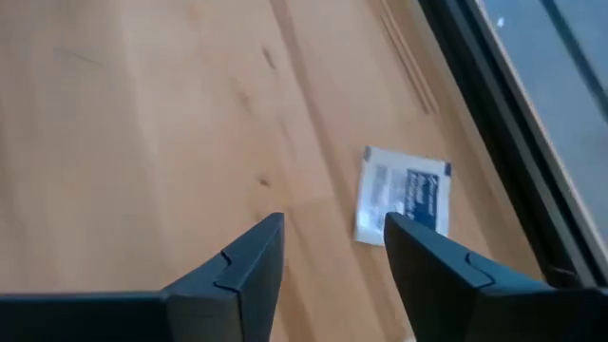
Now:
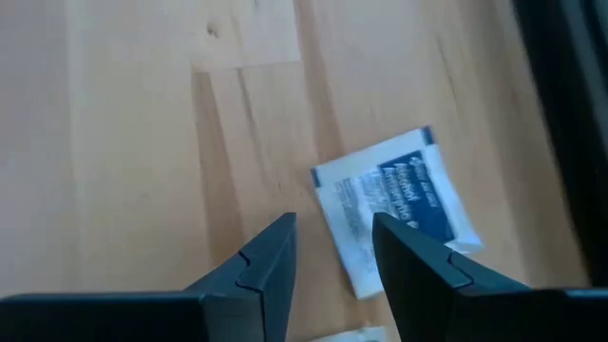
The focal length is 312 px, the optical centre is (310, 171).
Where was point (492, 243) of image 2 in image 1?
hidden
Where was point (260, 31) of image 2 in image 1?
[304, 172]
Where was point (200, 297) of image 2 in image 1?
on the gripper
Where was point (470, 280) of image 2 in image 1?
on the gripper
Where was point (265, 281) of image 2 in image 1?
on the gripper
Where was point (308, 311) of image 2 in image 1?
out of view
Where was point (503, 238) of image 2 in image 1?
hidden
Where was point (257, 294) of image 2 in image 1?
on the gripper
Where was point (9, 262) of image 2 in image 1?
out of view
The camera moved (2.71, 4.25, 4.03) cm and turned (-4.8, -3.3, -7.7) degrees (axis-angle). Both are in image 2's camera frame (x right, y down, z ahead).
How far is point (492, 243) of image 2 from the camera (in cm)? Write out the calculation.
Same point in image 1: hidden, so can't triangulate
Depth ≈ 11.8 cm
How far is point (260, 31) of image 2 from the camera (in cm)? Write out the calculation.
Same point in image 1: (304, 172)
Lens distortion: small
Corrected for the turn = (304, 172) rotated by (4.8, 3.3, 7.7) degrees = (324, 146)
Parallax in y = 146 − 31 = 115 px
Pixels from centre = 146 − 171 = -25 px
Depth = (focal length × move down − pixels from centre × move ahead) ÷ parallax = (312 × 4.25 − (-25) × 4.03) ÷ 115 = (1326 − (-100.75)) ÷ 115 = 1426.75 ÷ 115 = 12.4 cm
